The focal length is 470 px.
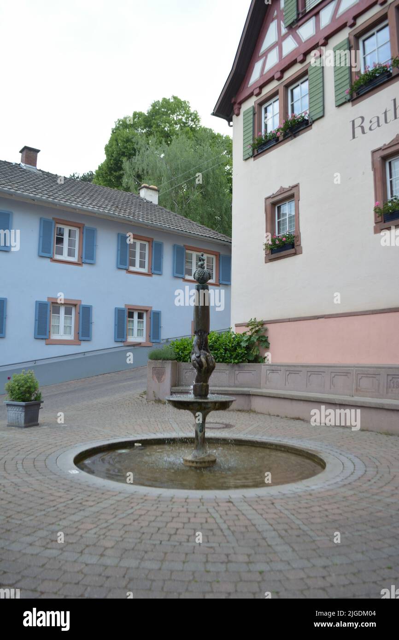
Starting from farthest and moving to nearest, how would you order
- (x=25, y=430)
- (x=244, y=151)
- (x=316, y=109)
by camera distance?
(x=244, y=151)
(x=316, y=109)
(x=25, y=430)

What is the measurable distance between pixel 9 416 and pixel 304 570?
7943 millimetres

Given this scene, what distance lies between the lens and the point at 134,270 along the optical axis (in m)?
21.8

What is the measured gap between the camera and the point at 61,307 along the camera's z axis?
63.3ft

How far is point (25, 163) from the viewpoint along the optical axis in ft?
73.2

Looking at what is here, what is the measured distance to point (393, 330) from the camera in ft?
35.8

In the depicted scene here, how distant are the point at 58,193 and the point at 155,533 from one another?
1828cm

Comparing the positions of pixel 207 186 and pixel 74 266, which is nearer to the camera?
pixel 74 266

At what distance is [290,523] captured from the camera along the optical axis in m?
4.12

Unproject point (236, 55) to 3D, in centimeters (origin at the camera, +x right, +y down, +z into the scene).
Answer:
(125, -906, 1620)

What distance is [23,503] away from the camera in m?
4.64

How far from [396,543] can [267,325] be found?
11.0 meters

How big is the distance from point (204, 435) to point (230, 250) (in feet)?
64.3

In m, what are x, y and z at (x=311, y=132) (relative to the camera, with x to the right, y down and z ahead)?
(3.22, -5.39, 13.60)

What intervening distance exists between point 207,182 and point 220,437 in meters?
25.7

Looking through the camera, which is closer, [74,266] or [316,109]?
[316,109]

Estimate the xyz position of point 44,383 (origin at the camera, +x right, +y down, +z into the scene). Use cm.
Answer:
(-594, 244, 1808)

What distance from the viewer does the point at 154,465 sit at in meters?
6.59

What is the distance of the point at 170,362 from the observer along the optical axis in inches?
539

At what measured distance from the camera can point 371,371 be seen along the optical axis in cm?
1009

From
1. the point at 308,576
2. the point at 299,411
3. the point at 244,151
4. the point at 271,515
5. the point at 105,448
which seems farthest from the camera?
the point at 244,151

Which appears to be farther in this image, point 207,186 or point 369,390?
point 207,186

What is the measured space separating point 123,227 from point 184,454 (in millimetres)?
15860
